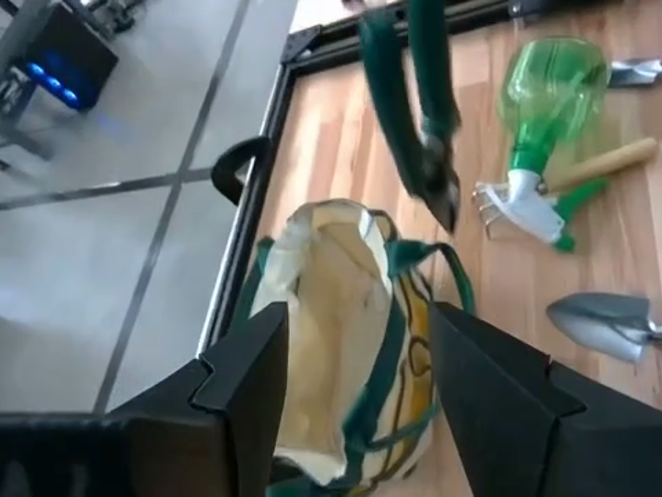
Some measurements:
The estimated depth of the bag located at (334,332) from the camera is 30 cm.
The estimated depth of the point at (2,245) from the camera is 276 cm.
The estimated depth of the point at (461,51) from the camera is 54 cm.
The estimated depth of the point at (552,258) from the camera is 39 cm.
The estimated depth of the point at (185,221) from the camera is 203 cm.
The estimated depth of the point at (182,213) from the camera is 207 cm.
